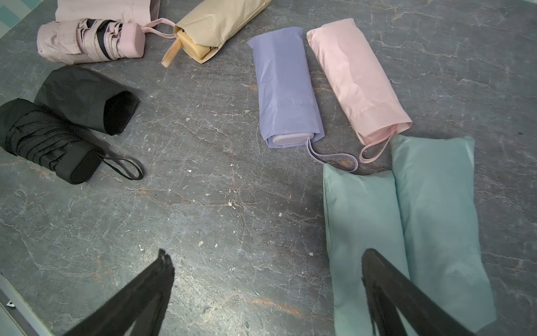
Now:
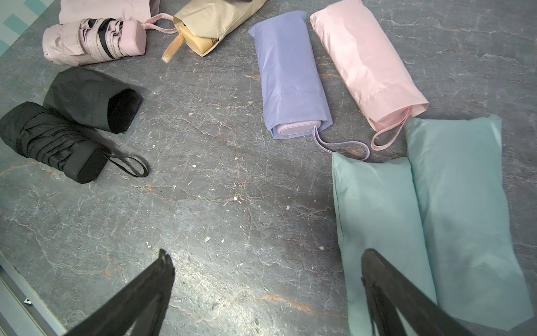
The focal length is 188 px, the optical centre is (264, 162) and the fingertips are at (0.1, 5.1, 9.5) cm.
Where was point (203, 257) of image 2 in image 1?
[196, 261]
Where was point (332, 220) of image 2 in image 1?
[321, 227]
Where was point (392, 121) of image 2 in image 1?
[379, 136]
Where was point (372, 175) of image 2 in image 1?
[359, 187]
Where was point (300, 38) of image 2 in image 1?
[296, 53]
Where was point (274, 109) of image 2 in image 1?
[270, 120]
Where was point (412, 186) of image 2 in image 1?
[395, 198]
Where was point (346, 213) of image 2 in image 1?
[334, 221]
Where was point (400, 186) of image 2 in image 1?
[385, 198]
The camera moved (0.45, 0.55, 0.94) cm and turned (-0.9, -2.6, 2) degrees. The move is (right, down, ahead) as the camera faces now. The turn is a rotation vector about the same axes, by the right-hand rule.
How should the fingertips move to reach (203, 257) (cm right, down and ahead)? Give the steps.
Same point in image 1: (196, 261)
Lens distortion: small
Corrected for the turn = (196, 261) rotated by (0.9, 2.6, -2) degrees = (209, 258)
Shift in x = 209 - 203 = 6 px, too small to triangulate
Depth by eye ≈ 21.8 cm
Right of the camera ≈ -7.1 cm
Down from the camera ≈ 10.2 cm
Offset = (right, down, depth) - fingertips = (-7.1, 10.2, 21.8) - (0.1, 5.1, 9.5) = (-7.2, 5.1, 12.3) cm
Would closing now pinch that exact spot? no
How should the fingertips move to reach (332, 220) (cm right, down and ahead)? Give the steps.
Same point in image 1: (321, 227)
Lens distortion: small
Corrected for the turn = (321, 227) rotated by (0.9, 2.6, -2) degrees = (332, 222)
Shift in y = 222 - 220 = 2 px, too small to triangulate
Depth by eye ≈ 21.3 cm
Right of the camera ≈ 7.7 cm
Down from the camera ≈ 6.1 cm
Offset = (right, down, depth) - fingertips = (7.7, 6.1, 21.3) - (0.1, 5.1, 9.5) = (7.6, 1.0, 11.8) cm
Would closing now pinch that exact spot? no
